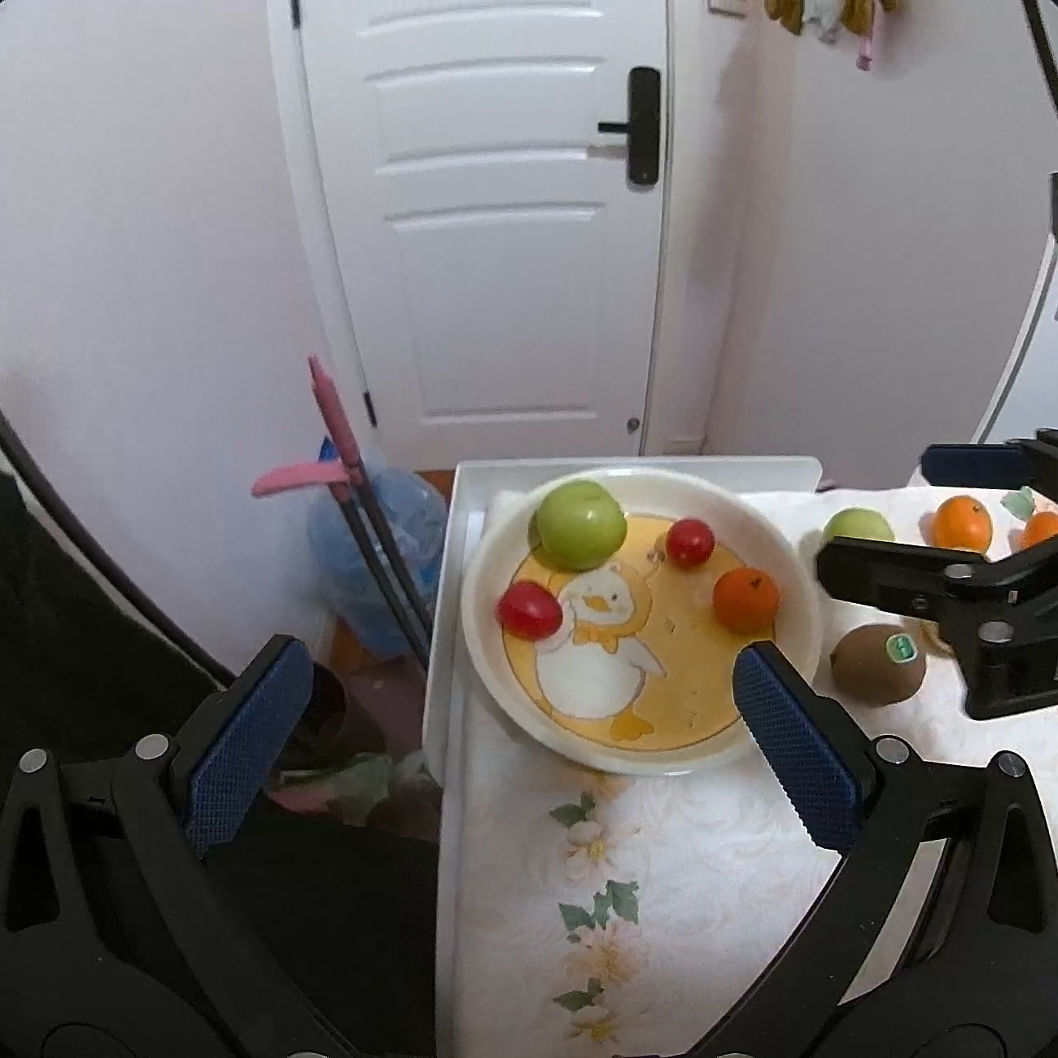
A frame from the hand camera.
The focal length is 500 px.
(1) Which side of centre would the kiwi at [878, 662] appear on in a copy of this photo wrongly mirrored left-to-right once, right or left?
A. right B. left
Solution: B. left
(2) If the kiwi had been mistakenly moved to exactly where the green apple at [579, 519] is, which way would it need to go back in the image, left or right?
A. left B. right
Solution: B. right
